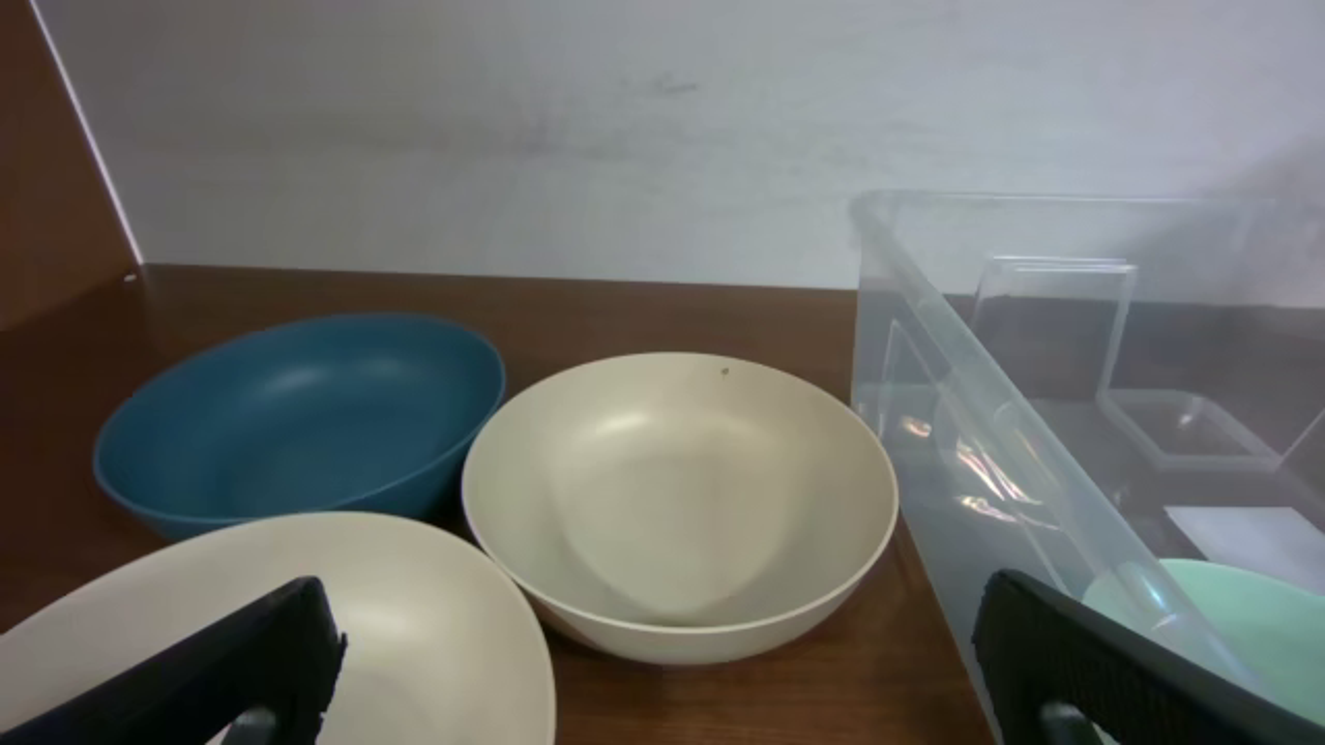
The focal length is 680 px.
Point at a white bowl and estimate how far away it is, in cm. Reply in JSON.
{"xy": [678, 485], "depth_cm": 37.3}
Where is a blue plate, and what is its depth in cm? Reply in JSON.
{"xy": [319, 416], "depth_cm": 42.6}
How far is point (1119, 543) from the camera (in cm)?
13.7
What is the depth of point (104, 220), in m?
0.612
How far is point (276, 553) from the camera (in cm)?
27.0
